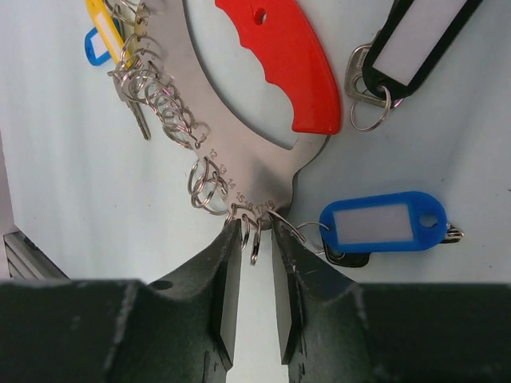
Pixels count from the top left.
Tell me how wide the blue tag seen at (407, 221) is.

2 cm.

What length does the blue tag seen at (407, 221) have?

5 cm.

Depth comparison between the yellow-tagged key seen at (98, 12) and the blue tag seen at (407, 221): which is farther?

The yellow-tagged key.

